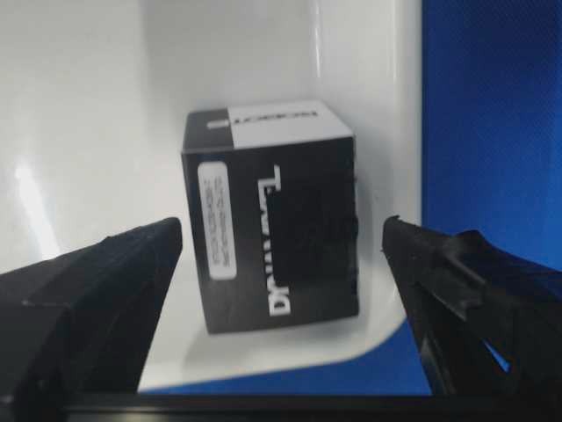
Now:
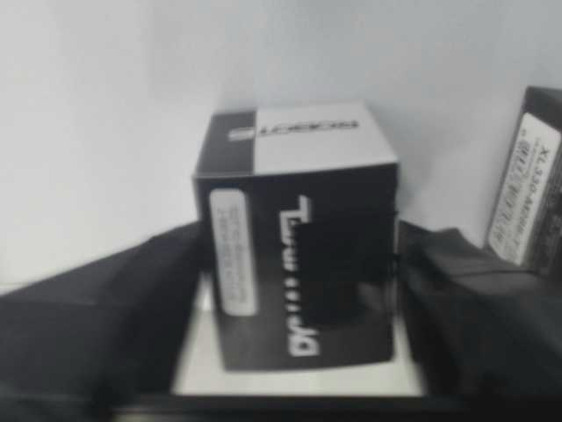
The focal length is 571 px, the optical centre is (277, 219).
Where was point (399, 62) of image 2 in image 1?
out of view
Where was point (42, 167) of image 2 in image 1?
out of view
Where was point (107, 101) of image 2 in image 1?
out of view
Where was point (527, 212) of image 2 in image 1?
out of view
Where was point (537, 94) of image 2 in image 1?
out of view
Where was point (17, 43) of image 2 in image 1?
out of view
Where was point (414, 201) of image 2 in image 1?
out of view
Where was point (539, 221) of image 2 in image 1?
out of view
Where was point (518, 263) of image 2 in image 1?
out of view
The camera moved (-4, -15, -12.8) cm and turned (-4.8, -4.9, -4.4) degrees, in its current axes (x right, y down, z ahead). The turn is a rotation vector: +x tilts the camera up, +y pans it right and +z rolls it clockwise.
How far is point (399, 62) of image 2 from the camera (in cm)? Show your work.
Same point in image 1: out of view, so can't triangulate
Depth ≈ 17.0 cm
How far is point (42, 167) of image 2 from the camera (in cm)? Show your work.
Same point in image 1: out of view, so can't triangulate
Depth ≈ 18.9 cm
